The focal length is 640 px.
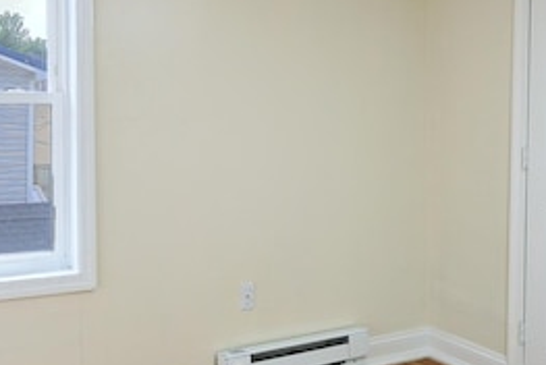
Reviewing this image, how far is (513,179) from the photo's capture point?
318 cm

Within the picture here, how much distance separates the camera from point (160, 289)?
2770 mm

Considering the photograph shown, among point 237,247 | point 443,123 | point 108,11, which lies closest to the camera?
point 108,11

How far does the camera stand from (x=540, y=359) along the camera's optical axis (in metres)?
3.15

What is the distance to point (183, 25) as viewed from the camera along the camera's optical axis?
8.89 ft

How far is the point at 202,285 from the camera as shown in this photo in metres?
2.88

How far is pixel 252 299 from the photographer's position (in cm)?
303

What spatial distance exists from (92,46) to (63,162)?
1.64ft

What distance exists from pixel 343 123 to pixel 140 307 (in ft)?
4.43

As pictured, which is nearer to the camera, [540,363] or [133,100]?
[133,100]

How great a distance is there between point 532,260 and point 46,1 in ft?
8.10

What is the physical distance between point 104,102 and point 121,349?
104cm

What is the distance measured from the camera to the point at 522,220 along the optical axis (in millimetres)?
3183

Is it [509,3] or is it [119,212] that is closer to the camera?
[119,212]

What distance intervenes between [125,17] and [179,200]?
822 mm

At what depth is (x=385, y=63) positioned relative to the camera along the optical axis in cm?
338

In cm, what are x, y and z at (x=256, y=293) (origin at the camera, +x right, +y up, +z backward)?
(-9, -51, -304)

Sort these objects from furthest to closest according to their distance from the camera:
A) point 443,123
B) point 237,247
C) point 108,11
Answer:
point 443,123
point 237,247
point 108,11

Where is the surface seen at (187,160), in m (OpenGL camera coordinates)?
(-0.38, 0.10, -2.78)

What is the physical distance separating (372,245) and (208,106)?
3.93 feet

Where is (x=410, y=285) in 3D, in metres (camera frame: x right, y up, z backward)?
(0.71, -0.53, -3.59)

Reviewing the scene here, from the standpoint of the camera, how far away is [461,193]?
11.3 ft
